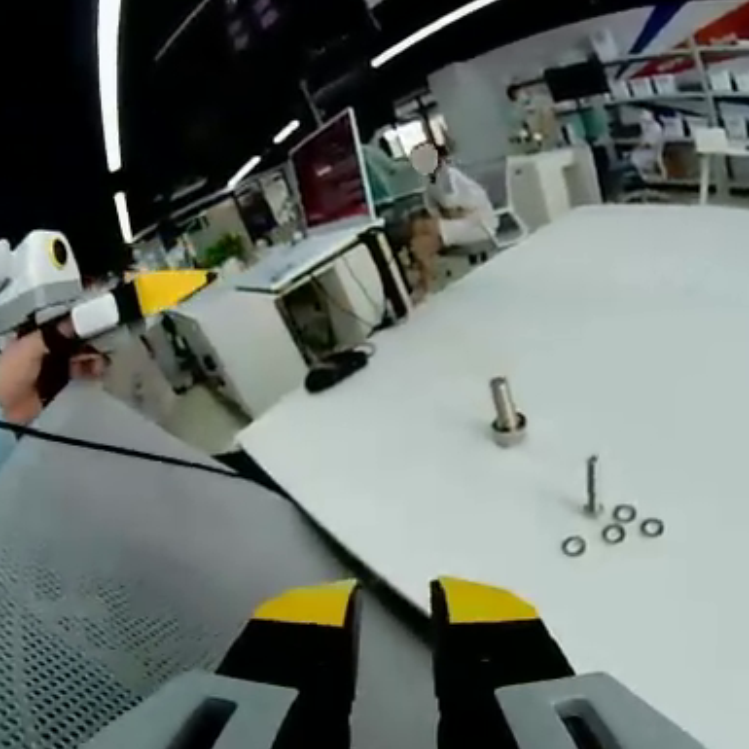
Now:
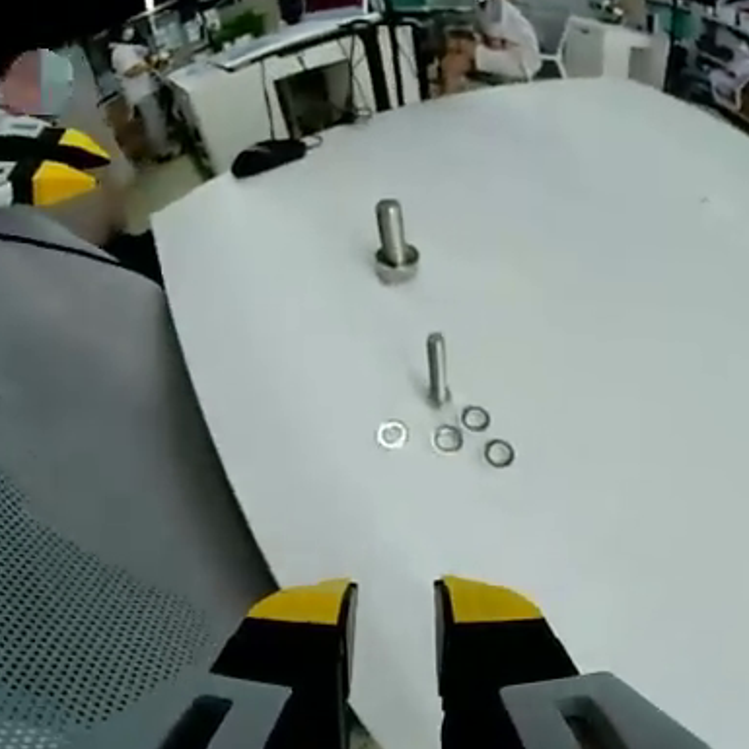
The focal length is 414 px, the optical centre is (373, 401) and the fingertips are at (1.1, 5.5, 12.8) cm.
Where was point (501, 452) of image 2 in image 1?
[653, 527]
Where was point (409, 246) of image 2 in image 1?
[517, 413]
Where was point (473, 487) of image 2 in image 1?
[641, 564]
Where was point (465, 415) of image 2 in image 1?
[617, 513]
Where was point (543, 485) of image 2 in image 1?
[694, 543]
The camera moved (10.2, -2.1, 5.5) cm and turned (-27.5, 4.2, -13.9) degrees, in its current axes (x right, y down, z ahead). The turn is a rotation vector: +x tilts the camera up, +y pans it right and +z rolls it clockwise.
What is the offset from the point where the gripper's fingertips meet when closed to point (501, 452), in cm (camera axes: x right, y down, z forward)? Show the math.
In image 1: (653, 527)
Lens distortion: too large to triangulate
Depth: about 23.6 cm
Right of the camera: about 7.6 cm
Down from the camera: about 3.1 cm
Offset = (right, down, depth) - fingertips = (7.6, 3.1, 23.6) - (1.1, 5.5, 12.8) = (6.5, -2.4, 10.8) cm
Between the fingers? no
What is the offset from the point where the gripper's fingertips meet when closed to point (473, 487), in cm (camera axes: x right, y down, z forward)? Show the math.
In image 1: (641, 564)
Lens distortion: too large to triangulate
Depth: about 22.8 cm
Right of the camera: about 5.7 cm
Down from the camera: about 4.9 cm
Offset = (right, down, depth) - fingertips = (5.7, 4.9, 22.8) - (1.1, 5.5, 12.8) = (4.6, -0.6, 10.0) cm
Between the fingers? no
